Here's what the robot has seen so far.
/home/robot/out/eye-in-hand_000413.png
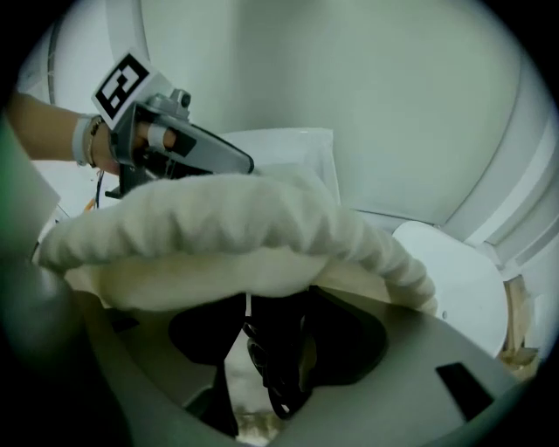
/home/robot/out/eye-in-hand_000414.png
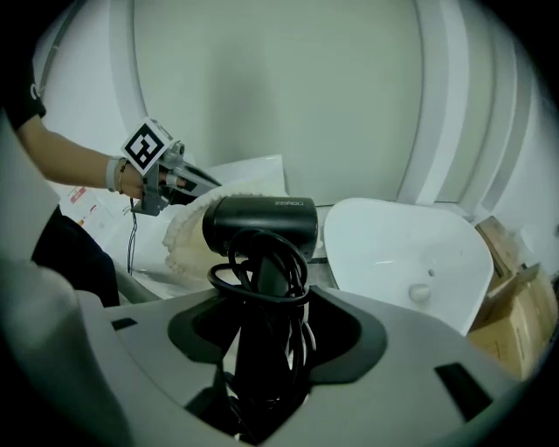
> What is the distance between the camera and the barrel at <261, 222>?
~4.8 in
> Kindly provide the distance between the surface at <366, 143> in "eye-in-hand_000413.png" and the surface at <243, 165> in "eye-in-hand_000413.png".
~18.6 in
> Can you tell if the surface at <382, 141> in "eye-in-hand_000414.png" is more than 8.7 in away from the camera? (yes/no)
yes
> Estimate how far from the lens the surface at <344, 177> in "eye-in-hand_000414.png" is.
~28.0 in
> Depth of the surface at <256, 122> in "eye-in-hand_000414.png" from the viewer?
~21.0 in
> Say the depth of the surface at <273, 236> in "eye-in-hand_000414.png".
~4.4 in
